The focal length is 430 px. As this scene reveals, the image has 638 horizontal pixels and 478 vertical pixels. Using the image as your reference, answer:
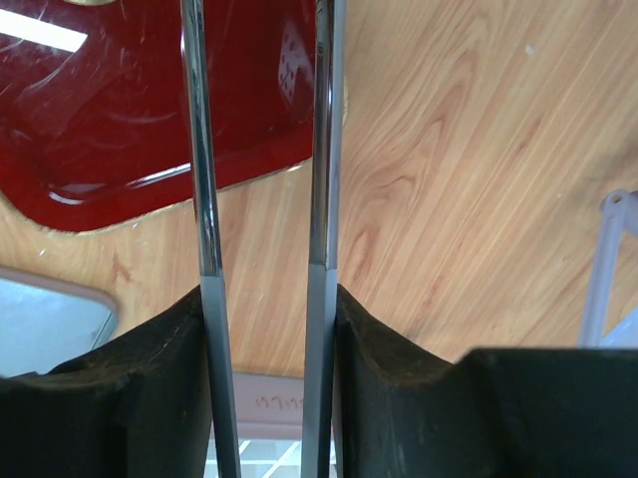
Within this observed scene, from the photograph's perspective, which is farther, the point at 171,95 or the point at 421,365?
the point at 171,95

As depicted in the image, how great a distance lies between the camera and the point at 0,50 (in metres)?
0.166

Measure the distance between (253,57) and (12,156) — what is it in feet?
0.406

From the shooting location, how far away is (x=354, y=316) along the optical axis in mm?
105

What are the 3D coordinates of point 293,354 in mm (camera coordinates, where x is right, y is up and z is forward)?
(-22, -96, 358)

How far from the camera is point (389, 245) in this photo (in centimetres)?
30.6

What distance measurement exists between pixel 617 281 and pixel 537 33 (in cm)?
29.2

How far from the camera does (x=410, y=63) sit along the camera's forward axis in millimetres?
224

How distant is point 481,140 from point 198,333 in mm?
226

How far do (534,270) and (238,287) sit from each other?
0.827 feet

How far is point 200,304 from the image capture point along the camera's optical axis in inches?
4.48

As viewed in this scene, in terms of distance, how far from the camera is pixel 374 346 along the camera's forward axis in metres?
0.086

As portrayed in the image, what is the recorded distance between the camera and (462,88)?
0.793 ft

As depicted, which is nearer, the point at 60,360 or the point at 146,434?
the point at 146,434

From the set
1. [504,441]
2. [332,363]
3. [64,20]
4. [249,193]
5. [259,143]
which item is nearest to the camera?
[504,441]

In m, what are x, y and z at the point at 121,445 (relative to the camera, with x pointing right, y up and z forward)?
(-0.028, -0.029, 0.058)

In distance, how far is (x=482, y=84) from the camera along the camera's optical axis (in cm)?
24.4
